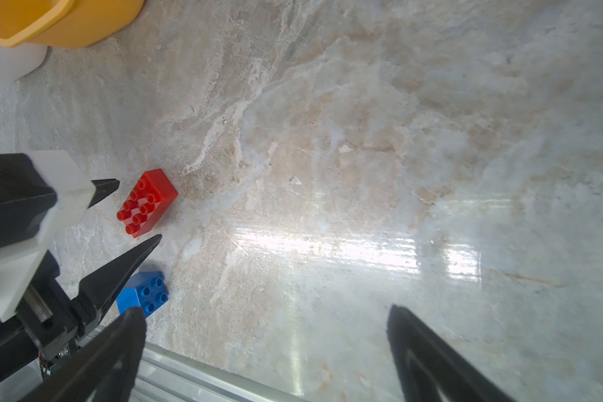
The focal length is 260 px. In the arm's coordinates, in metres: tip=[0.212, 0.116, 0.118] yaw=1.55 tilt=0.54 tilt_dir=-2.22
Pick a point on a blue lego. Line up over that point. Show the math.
Blue lego: at (144, 293)
Going straight down, the gripper lands at: (328, 225)
Offset right in the picture ~ -0.175 m
Offset up in the picture ~ -0.086 m
Picture right, in the arm's axes = (cos(yaw), sin(yaw)) = (cos(1.55), sin(1.55)) = (0.021, 1.000)
Picture up, in the arm's axes = (-sin(yaw), cos(yaw)) = (-1.000, 0.021)
Move = offset right * picture right + offset up * picture up = -0.175 * (0.021, 1.000) + (-0.086) * (-1.000, 0.021) = (0.082, -0.177) m
New position = tip + move = (0.212, 0.116) + (0.082, -0.177) = (0.294, -0.061) m
Length of the move = sqrt(0.082**2 + (-0.177)**2) = 0.195 m
Lined up to begin with (within 0.02 m)? 0.195 >= 0.02, so no
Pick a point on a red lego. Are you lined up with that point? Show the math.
Red lego: at (154, 194)
Going straight down, the gripper lands at: (328, 225)
Offset right in the picture ~ -0.153 m
Offset up in the picture ~ 0.011 m
Picture right, in the arm's axes = (cos(yaw), sin(yaw)) = (cos(1.55), sin(1.55)) = (0.021, 1.000)
Picture up, in the arm's axes = (-sin(yaw), cos(yaw)) = (-1.000, 0.021)
Move = offset right * picture right + offset up * picture up = -0.153 * (0.021, 1.000) + 0.011 * (-1.000, 0.021) = (-0.014, -0.153) m
New position = tip + move = (0.212, 0.116) + (-0.014, -0.153) = (0.198, -0.037) m
Length of the move = sqrt((-0.014)**2 + (-0.153)**2) = 0.154 m
Lined up (within 0.02 m)? 0.154 >= 0.02, so no
